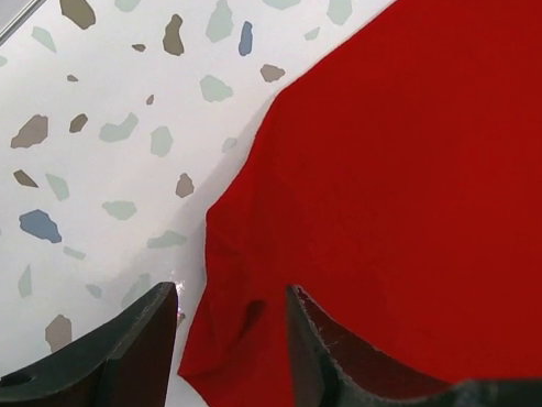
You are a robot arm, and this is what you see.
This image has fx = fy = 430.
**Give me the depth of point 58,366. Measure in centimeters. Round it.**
~8 cm

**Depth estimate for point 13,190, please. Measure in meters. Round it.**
~0.19 m

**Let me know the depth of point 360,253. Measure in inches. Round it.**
~8 in

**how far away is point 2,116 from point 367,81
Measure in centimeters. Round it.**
~17 cm

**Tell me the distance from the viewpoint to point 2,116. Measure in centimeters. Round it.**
~20 cm

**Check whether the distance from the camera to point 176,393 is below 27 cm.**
yep

